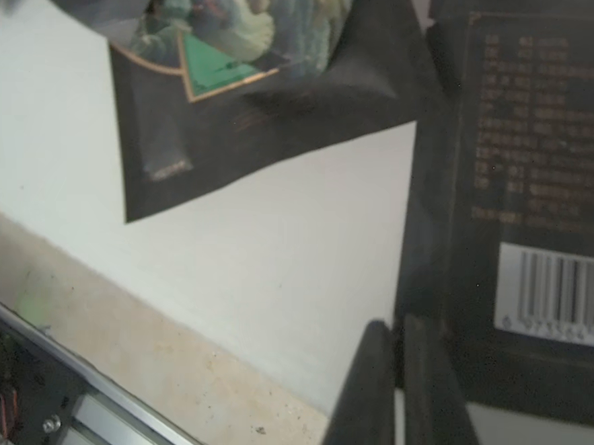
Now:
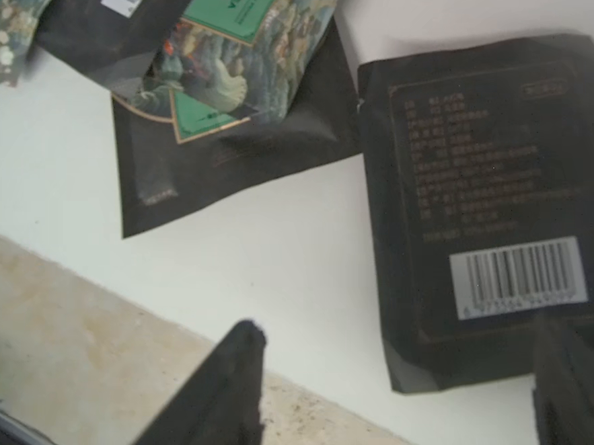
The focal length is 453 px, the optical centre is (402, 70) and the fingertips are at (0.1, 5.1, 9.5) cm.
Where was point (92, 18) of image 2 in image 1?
out of view
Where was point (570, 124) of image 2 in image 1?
out of view
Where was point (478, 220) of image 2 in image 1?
[549, 211]
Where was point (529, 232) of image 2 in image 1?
out of view
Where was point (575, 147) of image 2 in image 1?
out of view
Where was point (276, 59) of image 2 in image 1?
out of view
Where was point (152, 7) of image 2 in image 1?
out of view
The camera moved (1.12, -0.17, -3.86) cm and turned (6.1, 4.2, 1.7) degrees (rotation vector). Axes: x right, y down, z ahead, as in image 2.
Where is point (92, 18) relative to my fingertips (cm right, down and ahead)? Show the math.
In image 1: out of view, so can't triangulate
Depth by eye ≈ 15.6 cm
Right of the camera = (x − centre x) × depth / focal length = (92 − 402) × 15.6 / 453 = -10.7 cm
Down from the camera = (y − centre y) × depth / focal length = (18 − 70) × 15.6 / 453 = -1.8 cm
Offset = (right, down, depth) − fingertips = (-10.7, -1.8, 15.6) − (0.1, 5.1, 9.5) = (-10.8, -6.9, 6.1) cm
If I closed now, would that point be between the fingertips? no
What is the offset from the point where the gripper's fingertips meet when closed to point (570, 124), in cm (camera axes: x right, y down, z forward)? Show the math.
In image 1: out of view, so can't triangulate
Depth by eye ≈ 13.8 cm
Right of the camera = (x − centre x) × depth / focal length = (570 − 402) × 13.8 / 453 = 5.1 cm
Down from the camera = (y − centre y) × depth / focal length = (124 − 70) × 13.8 / 453 = 1.6 cm
Offset = (right, down, depth) − fingertips = (5.1, 1.6, 13.8) − (0.1, 5.1, 9.5) = (5.0, -3.5, 4.3) cm
If I closed now, would that point be between the fingertips? no
